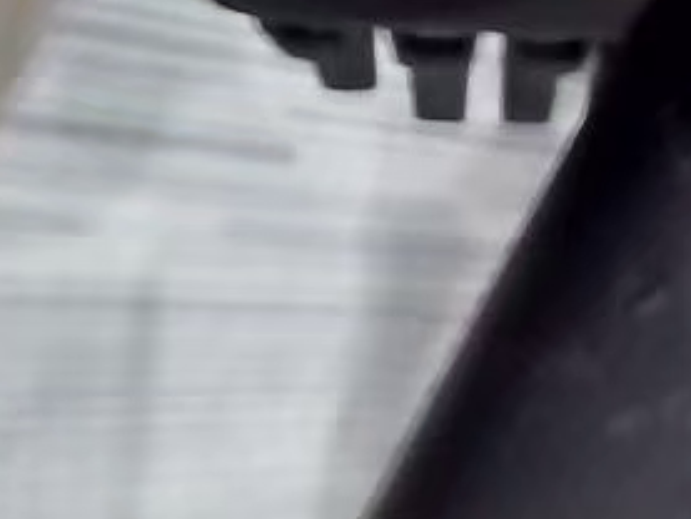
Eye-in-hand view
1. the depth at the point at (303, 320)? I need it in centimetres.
approximately 74.5 cm
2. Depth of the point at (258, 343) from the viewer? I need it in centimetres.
approximately 74.6 cm
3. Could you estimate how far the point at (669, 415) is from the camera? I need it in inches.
approximately 2.0 in
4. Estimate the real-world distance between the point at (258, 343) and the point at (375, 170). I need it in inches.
approximately 7.8 in
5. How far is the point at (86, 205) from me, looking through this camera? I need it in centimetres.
approximately 67.6 cm
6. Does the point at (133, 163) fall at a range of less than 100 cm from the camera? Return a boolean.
true
